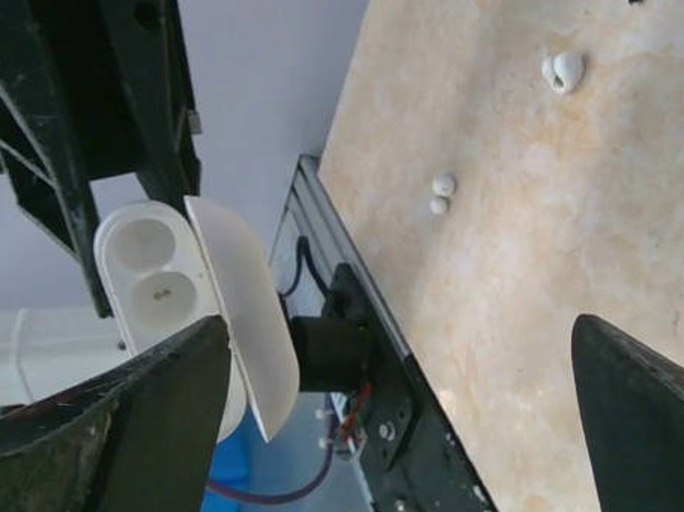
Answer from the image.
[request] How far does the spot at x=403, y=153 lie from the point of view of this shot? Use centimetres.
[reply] 54.2 centimetres
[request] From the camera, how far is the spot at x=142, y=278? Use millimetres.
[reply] 167 millimetres
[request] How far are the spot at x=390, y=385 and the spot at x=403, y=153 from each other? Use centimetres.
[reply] 19.0 centimetres
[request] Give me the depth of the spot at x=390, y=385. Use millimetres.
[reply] 508 millimetres
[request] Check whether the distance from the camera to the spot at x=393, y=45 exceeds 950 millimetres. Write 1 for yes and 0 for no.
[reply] 0
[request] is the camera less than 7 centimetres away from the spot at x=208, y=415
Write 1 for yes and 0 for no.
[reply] 0
